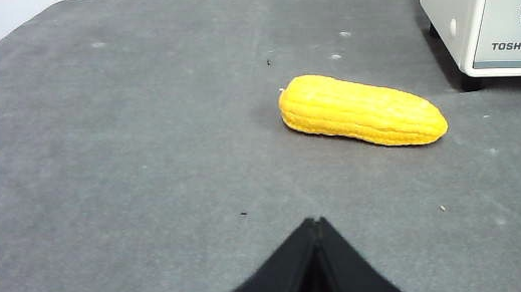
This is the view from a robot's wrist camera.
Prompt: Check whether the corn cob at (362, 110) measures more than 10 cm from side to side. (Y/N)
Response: N

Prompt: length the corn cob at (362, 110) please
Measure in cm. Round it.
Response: Approximately 14 cm.

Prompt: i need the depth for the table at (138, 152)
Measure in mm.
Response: Roughly 364 mm.

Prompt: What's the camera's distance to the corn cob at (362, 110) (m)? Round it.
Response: Estimated at 0.35 m.

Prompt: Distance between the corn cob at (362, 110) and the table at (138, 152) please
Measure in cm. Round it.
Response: Roughly 18 cm.

